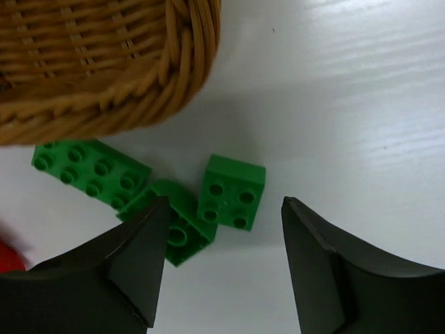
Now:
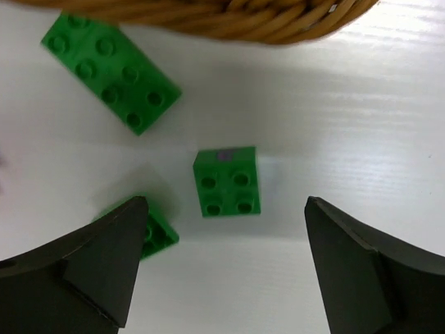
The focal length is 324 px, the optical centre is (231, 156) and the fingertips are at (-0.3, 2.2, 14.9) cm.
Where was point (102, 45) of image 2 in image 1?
[75, 154]
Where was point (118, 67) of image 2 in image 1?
[90, 167]
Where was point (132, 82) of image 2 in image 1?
[104, 175]
